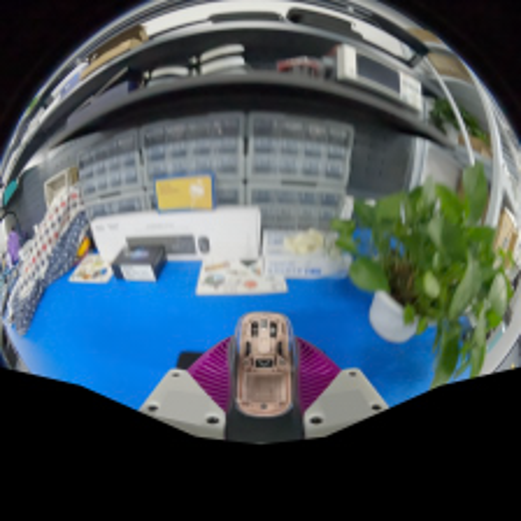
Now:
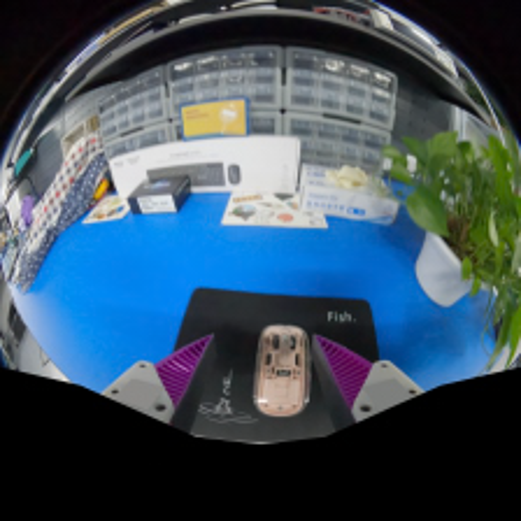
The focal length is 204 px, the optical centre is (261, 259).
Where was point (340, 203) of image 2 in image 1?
[298, 266]
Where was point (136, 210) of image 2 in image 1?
[119, 276]
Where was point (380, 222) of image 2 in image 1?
[335, 277]
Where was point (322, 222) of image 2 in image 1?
[282, 286]
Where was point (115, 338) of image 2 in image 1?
[118, 391]
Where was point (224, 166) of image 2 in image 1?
[195, 238]
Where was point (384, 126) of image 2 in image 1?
[340, 184]
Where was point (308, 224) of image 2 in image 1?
[270, 289]
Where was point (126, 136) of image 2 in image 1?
[105, 198]
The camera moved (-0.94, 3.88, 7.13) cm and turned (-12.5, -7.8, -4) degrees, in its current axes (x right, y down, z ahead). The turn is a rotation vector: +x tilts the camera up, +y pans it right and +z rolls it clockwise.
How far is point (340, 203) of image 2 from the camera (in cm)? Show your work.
In image 1: (298, 266)
Lens distortion: too large to triangulate
Depth ≈ 39.1 cm
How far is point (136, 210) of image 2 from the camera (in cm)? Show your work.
In image 1: (119, 276)
Lens distortion: too large to triangulate
Depth ≈ 43.2 cm
